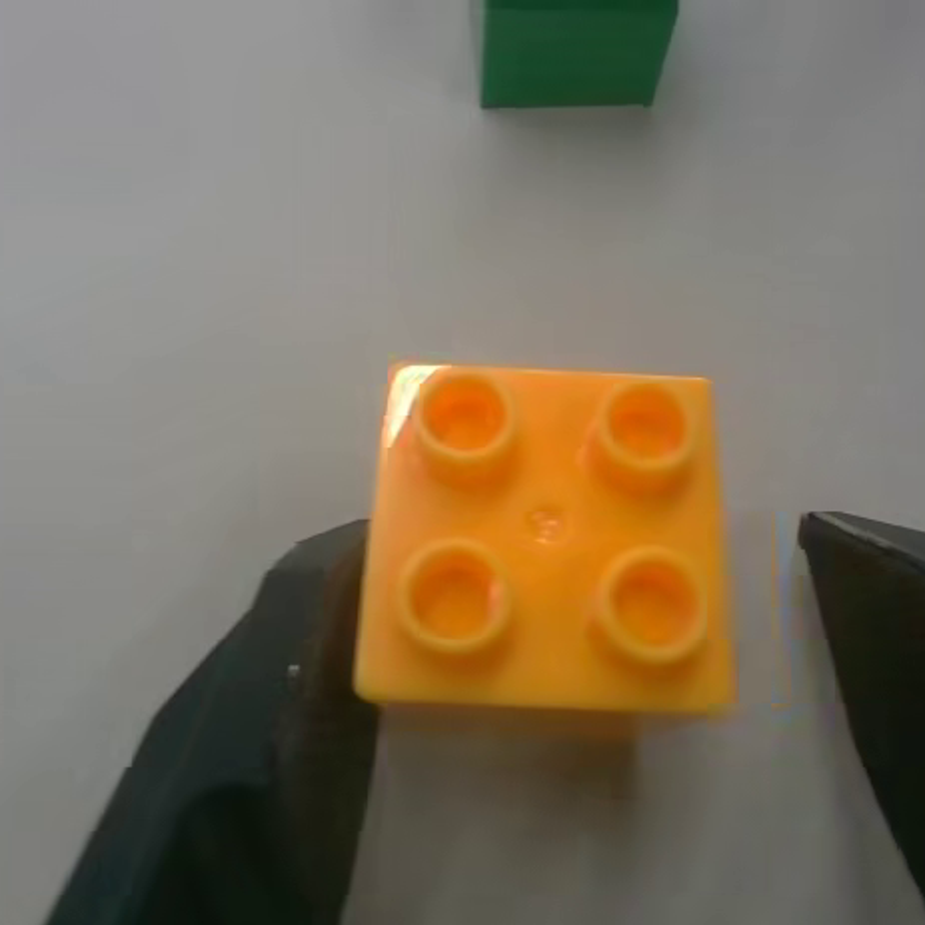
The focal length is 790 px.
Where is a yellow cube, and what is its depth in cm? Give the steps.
Location: (544, 568)
Edges: (371, 532), (724, 546)
Apparent size = √((724 - 371)² + (546 - 532)²) = 353 px
Real size ≈ 3.3 cm
Depth = focal length · real size / apparent size = 790 · 3.3 / 353 = 7.4 cm
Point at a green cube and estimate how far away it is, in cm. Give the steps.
Location: (548, 50)
Edges: (480, 53), (666, 53)
Apparent size = 666 - 480 = 186 px
Real size ≈ 3.0 cm
Depth = focal length · real size / apparent size = 790 · 3.0 / 186 = 12.7 cm
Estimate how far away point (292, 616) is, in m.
0.075
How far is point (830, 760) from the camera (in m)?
0.092
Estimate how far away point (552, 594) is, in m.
0.076
